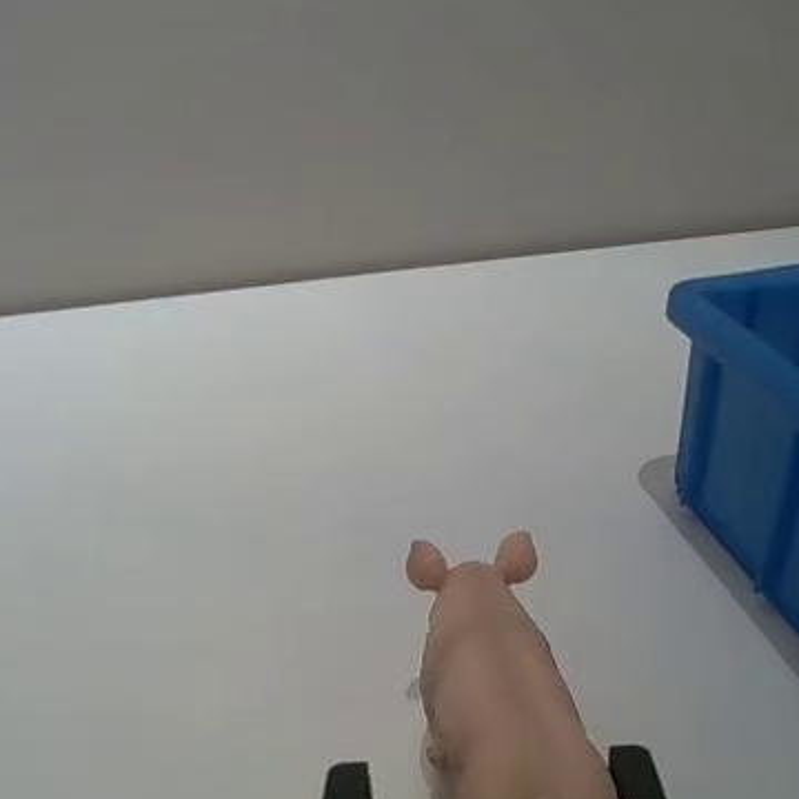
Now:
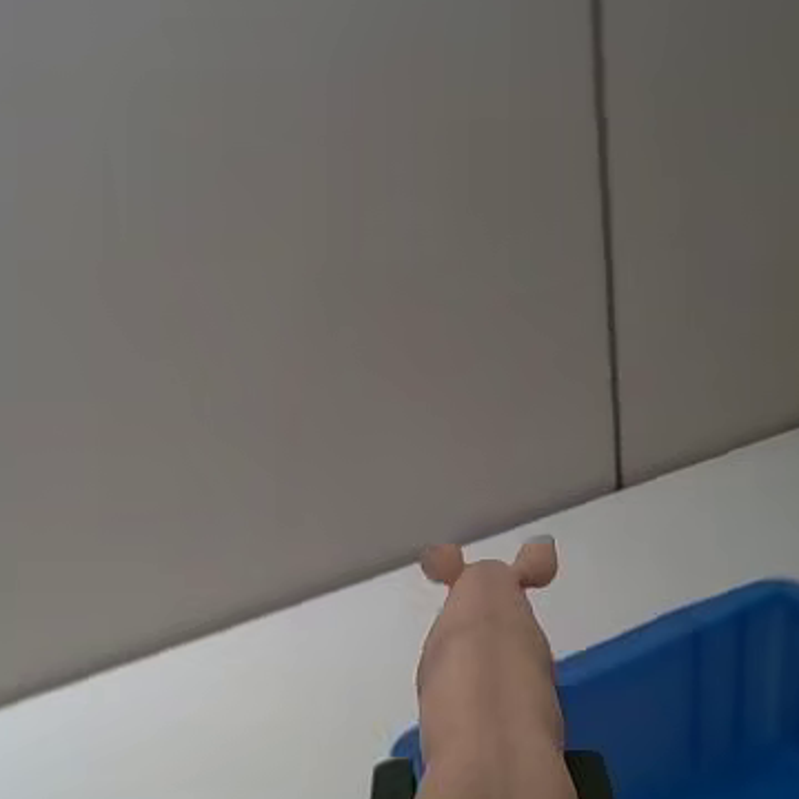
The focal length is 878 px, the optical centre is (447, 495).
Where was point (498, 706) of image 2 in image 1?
moved
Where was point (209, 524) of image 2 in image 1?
[448, 144]
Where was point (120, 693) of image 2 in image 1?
[340, 288]
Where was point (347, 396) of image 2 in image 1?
[615, 31]
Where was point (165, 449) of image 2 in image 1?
[423, 45]
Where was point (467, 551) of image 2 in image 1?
[695, 242]
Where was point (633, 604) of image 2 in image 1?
out of view
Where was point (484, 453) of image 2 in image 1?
[738, 139]
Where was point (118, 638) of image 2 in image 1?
[339, 245]
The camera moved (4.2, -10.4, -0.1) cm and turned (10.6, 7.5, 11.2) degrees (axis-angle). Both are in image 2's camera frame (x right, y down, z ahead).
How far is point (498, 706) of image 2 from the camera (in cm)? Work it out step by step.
Same point in image 1: it moved, so can't triangulate
Depth ≈ 16.6 cm
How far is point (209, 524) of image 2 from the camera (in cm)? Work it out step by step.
Same point in image 1: (448, 144)
Lens distortion: small
Without the rotation = (448, 144) rotated by (-10.6, -7.5, -11.2) degrees = (286, 334)
Disparity in y = 334 - 524 = -190 px
Pixels from centre = 334 - 495 = -161 px
Depth = (focal length · move down - pixels from centre · move ahead) / disparity = (878 · (-10.4) - (-161) · (-0.1)) / (-190) = (-9131.2 - 16.1) / (-190) = -9147.3 / (-190) = 48.1 cm
